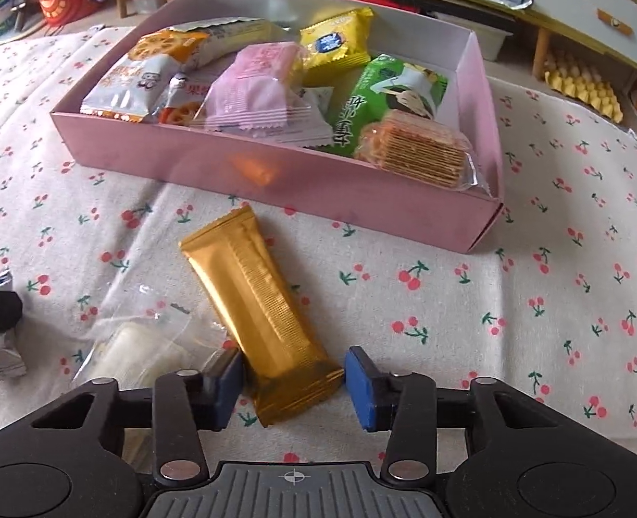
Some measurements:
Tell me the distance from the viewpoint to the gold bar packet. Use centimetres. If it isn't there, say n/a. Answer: Approximately 16.0 cm.
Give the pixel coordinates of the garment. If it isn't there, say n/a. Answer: n/a
